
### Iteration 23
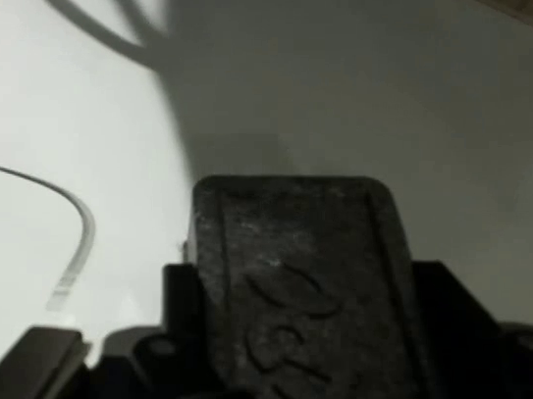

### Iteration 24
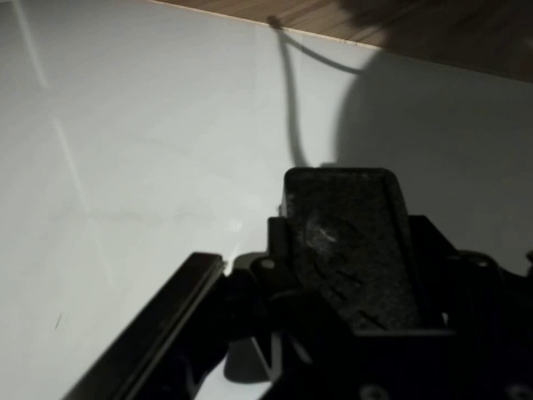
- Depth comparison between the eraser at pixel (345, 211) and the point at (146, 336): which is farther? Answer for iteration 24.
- The eraser at pixel (345, 211)
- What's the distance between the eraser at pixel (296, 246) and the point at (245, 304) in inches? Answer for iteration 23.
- 0.8 in
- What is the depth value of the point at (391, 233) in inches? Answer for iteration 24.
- 5.9 in
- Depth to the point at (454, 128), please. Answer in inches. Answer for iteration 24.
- 13.1 in
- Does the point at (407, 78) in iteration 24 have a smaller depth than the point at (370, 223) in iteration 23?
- No
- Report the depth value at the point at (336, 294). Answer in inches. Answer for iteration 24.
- 5.3 in
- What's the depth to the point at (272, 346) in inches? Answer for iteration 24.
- 4.3 in
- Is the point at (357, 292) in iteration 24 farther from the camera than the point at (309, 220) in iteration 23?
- No
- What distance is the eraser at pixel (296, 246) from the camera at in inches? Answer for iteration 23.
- 6.3 in
